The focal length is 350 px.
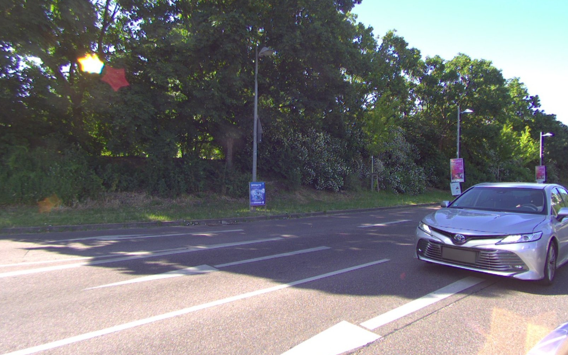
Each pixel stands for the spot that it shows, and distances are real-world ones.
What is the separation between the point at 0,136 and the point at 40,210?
19.3ft

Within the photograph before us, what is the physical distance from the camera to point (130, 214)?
11112 mm

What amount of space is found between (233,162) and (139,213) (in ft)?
27.0

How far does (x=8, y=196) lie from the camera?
1076cm

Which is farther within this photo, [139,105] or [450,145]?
[450,145]

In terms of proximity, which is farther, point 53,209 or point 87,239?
point 53,209

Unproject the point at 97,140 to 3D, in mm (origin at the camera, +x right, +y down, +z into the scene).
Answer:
(-9255, -1740, 16799)

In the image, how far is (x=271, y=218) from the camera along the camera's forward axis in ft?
42.4

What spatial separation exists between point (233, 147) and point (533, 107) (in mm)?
47776

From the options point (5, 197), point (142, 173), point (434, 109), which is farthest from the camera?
point (434, 109)

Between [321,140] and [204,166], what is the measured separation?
9.36m

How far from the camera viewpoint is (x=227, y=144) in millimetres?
16450

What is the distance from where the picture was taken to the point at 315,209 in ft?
48.9

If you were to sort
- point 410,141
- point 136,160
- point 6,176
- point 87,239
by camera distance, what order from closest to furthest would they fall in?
point 87,239
point 6,176
point 136,160
point 410,141

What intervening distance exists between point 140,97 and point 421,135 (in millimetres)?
30039

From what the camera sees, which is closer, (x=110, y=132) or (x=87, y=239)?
(x=87, y=239)

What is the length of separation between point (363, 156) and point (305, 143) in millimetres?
4701

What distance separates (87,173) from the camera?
488 inches

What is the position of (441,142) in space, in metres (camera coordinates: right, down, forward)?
(13.50, -2.89, 31.14)

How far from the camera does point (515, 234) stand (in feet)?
17.1

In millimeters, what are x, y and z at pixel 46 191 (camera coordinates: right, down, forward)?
(-7959, 468, 11256)

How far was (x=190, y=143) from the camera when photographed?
18591mm

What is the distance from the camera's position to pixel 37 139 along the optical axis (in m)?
16.0
